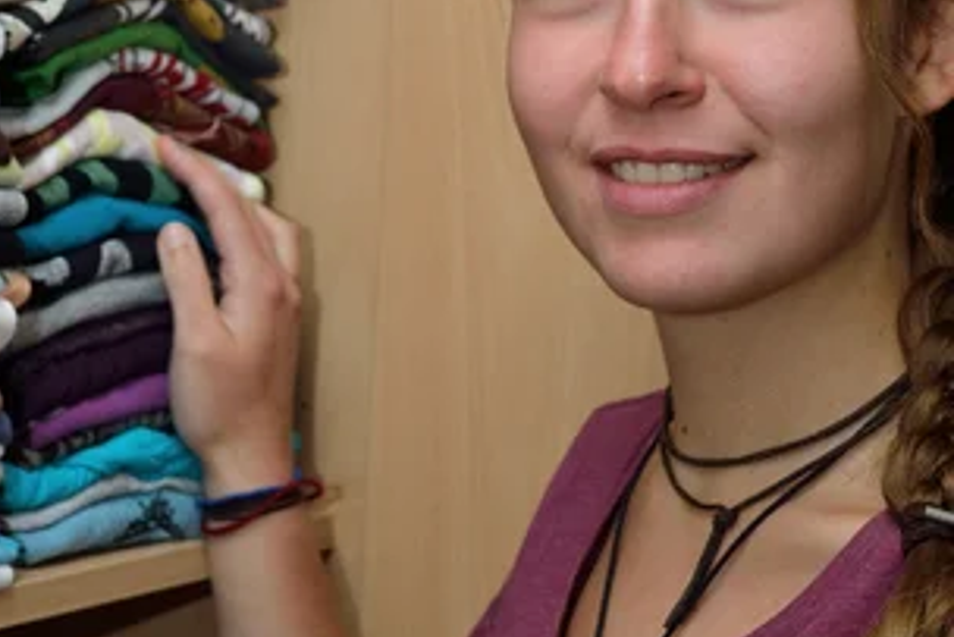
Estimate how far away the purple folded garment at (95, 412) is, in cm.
148.3
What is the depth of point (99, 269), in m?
1.478
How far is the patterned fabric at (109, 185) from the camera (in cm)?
150.1
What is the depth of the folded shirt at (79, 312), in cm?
148.1
